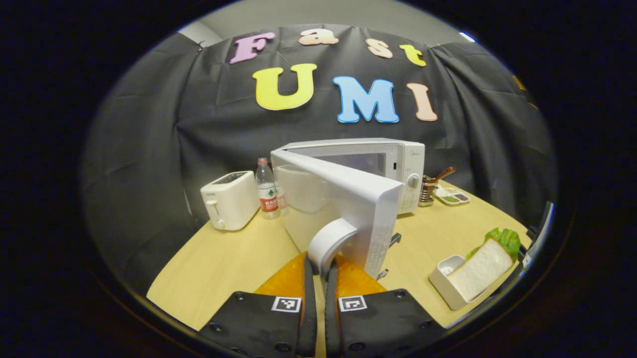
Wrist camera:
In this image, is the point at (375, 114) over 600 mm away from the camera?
yes
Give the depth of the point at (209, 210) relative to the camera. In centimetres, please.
43.5
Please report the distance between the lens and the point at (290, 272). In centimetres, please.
10.0
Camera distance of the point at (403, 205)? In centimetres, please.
46.3
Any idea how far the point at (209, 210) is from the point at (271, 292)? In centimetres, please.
49.6
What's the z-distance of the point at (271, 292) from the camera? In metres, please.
0.073
